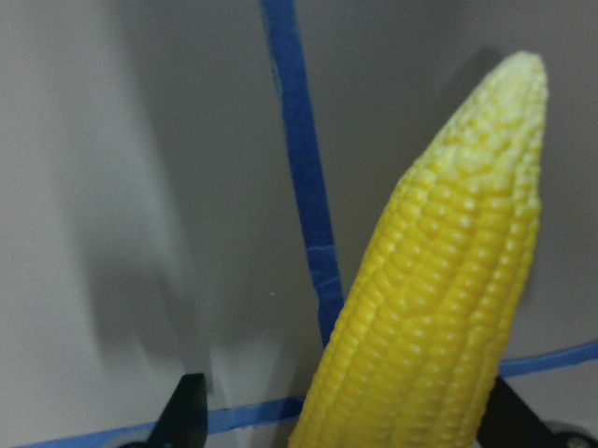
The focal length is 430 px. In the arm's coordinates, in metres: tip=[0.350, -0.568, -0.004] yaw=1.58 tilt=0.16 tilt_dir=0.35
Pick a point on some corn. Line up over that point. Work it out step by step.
Corn: at (407, 371)
Going straight down, the gripper lands at: (333, 372)
Offset right in the picture ≈ 0.014 m
Offset up in the picture ≈ 0.029 m
Picture right, in the arm's axes = (cos(yaw), sin(yaw)) = (cos(1.58), sin(1.58)) = (-0.009, 1.000)
Picture up, in the arm's axes = (-sin(yaw), cos(yaw)) = (-1.000, -0.009)
Move = offset right × picture right + offset up × picture up = 0.014 × (-0.009, 1.000) + 0.029 × (-1.000, -0.009) = (-0.029, 0.014) m
New position = tip + move = (0.350, -0.568) + (-0.029, 0.014) = (0.321, -0.554) m
Distance to move = √((-0.029)² + 0.014²) = 0.032 m
Already lined up (within 0.02 m)? 0.032 ≥ 0.02, so no
